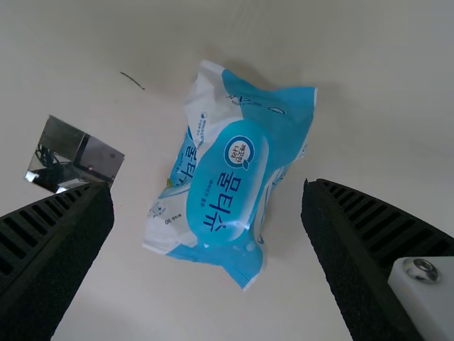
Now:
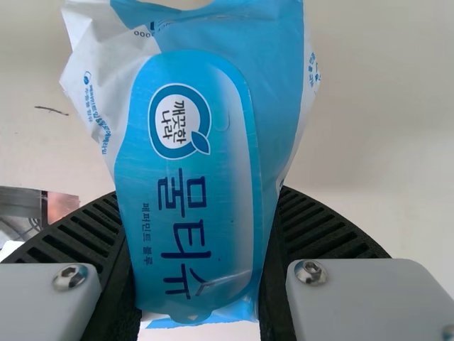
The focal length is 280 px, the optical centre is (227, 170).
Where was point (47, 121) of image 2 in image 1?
[125, 87]
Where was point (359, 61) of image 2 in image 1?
[383, 138]
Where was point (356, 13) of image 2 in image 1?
[395, 102]
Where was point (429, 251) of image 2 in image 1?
hidden
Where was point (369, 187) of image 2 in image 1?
hidden
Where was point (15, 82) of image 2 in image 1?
[113, 47]
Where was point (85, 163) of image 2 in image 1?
[141, 132]
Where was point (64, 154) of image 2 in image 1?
[127, 118]
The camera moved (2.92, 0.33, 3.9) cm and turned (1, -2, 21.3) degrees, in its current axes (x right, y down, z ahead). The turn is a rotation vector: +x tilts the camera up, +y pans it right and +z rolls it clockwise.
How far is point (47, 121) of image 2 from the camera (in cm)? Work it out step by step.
Match in image 1: (125, 87)
Lens distortion: small
Corrected for the turn = (125, 87) rotated by (-1, 2, -21.3) degrees = (114, 133)
Disparity in x = 114 − 47 = 67 px
Pixels from centre = 114 − 227 = -113 px
Depth = (focal length × move right − pixels from centre × move ahead) ÷ disparity = (280 × 2.92 − (-113) × 3.9) ÷ 67 = (817.6 − (-440.7)) ÷ 67 = 1258.3 ÷ 67 = 18.8 cm
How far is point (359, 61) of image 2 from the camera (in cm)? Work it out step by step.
Match in image 1: (383, 138)
Lens distortion: small
Corrected for the turn = (383, 138) rotated by (-1, 2, -21.3) degrees = (373, 85)
Disparity in y = 85 − 61 = 24 px
Pixels from centre = 85 − 170 = -85 px
Depth = (focal length × move down − pixels from centre × move ahead) ÷ disparity = (280 × 0.33 − (-85) × 3.9) ÷ 24 = (92.4 − (-331.5)) ÷ 24 = 423.9 ÷ 24 = 17.7 cm
